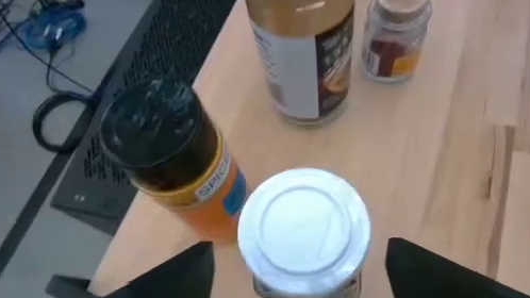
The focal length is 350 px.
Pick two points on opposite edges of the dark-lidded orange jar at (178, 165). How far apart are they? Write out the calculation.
True size ≈ 4.1 cm
Endpoints: (148, 194), (218, 129)
Size in pixels = √((218 − 148)² + (194 − 129)²) = 96 px
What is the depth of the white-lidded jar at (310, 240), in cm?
11.4
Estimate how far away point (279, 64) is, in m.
0.197
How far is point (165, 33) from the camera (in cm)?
73.3
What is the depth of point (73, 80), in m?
1.534
